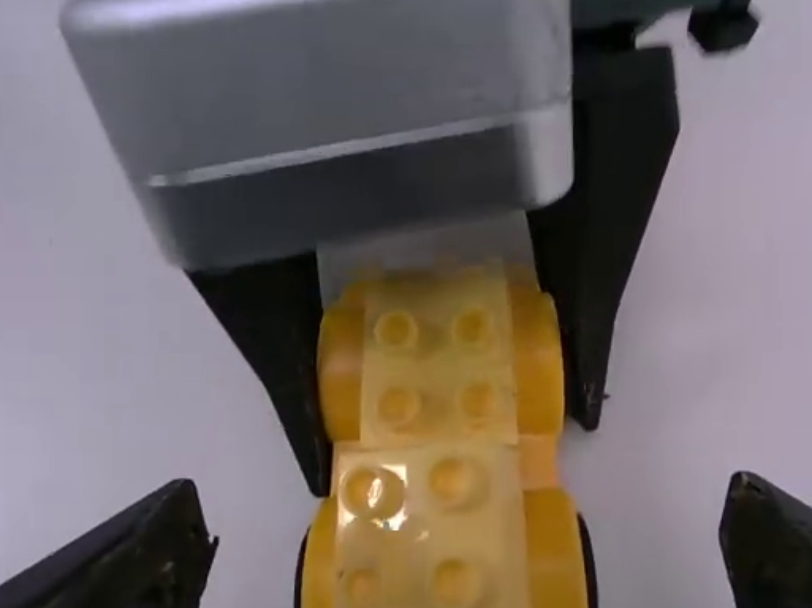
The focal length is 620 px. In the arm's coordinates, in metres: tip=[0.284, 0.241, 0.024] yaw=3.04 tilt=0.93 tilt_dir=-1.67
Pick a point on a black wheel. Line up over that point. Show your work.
Black wheel: pixel (583, 529)
Where the gripper would land: (466, 526)
Error right in the picture ≈ 0.024 m
Error up in the picture ≈ 0.001 m
Picture right, in the arm's axes = (cos(yaw), sin(yaw)) = (cos(3.04), sin(3.04)) = (-0.995, 0.101)
Picture up, in the arm's axes = (-sin(yaw), cos(yaw)) = (-0.101, -0.995)
Move = error right × picture right + error up × picture up = 0.024 × (-0.995, 0.101) + 0.001 × (-0.101, -0.995) = (-0.024, 0.001) m
Target = tip + move = (0.284, 0.241) + (-0.024, 0.001) = (0.260, 0.242) m
Length of the move = √((-0.024)² + 0.001²) = 0.024 m
Already lined up (within 0.02 m)? 0.024 ≥ 0.02, so no
